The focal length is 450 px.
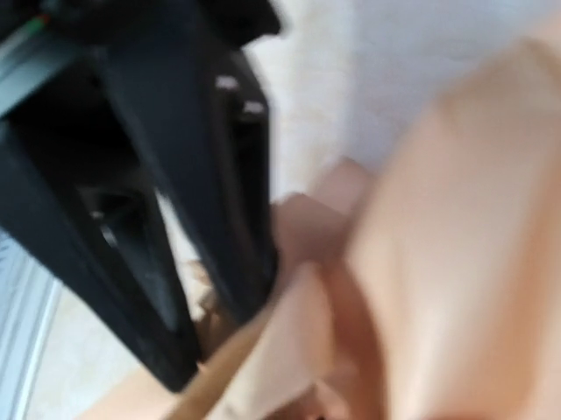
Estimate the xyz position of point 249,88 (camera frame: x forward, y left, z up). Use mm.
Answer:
(120, 7, 33)

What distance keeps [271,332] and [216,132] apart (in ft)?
0.145

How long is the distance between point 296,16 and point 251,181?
0.199 metres

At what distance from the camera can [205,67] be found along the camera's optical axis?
85mm

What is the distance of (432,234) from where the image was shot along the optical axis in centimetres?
8.9

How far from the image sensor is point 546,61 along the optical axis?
7.7cm

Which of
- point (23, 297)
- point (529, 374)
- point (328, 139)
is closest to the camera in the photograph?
point (529, 374)

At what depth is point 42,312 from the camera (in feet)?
0.925

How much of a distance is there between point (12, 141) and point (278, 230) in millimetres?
76

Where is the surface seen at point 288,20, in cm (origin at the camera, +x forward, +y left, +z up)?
(28.5, -0.9, 12.7)

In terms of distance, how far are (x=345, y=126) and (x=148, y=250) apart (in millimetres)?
121

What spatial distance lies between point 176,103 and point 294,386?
2.41 inches

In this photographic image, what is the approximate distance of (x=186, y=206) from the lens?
0.090 m

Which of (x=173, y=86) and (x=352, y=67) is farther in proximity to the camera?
(x=352, y=67)

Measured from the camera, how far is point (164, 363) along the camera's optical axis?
10.2cm

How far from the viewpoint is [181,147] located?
0.087 metres

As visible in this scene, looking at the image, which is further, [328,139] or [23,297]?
[23,297]

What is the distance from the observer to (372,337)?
0.095 meters

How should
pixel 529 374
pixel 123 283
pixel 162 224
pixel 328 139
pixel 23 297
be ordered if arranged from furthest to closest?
pixel 23 297 > pixel 328 139 > pixel 162 224 > pixel 123 283 > pixel 529 374

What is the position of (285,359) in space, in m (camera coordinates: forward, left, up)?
(0.091, -0.002, -0.031)

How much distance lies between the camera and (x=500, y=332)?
78 mm

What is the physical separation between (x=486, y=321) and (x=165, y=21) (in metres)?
0.084

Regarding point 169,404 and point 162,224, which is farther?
point 162,224
